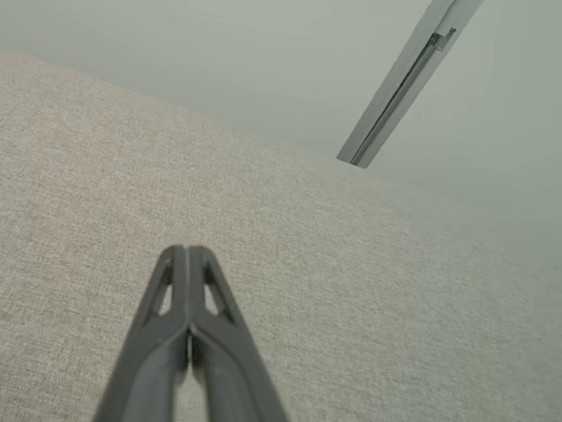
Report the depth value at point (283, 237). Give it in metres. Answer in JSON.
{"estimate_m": 0.293}
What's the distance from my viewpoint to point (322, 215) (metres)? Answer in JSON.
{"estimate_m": 0.341}
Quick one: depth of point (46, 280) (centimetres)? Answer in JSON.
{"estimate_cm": 18.4}
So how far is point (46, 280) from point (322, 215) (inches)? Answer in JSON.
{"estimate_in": 8.4}
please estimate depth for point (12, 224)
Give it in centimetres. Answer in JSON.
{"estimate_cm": 20.0}
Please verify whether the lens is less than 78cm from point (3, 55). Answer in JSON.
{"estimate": true}
